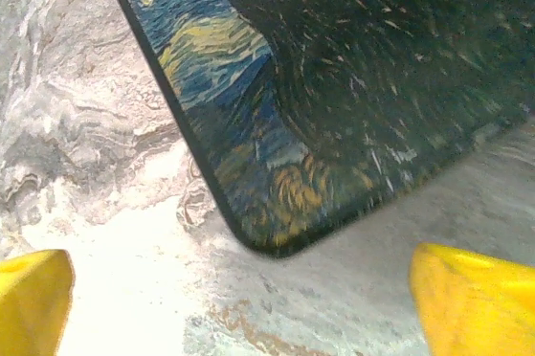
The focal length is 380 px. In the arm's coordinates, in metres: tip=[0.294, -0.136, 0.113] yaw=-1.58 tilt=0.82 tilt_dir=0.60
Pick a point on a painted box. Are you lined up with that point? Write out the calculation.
Painted box: pixel (334, 40)
Where the gripper would land if lowered vertically: (261, 261)
Gap right in the picture ≈ 0.024 m
Gap up in the picture ≈ 0.058 m
Picture right, in the arm's axes = (cos(yaw), sin(yaw)) = (cos(-1.58), sin(-1.58)) = (-0.009, -1.000)
Picture up, in the arm's axes = (-sin(yaw), cos(yaw)) = (1.000, -0.009)
Move = gap right × picture right + gap up × picture up = 0.024 × (-0.009, -1.000) + 0.058 × (1.000, -0.009) = (0.058, -0.025) m
Target = tip + move = (0.294, -0.136) + (0.058, -0.025) = (0.352, -0.161) m
Length of the move = √(0.058² + (-0.025)²) = 0.063 m
Lined up (within 0.02 m)? 0.063 ≥ 0.02, so no
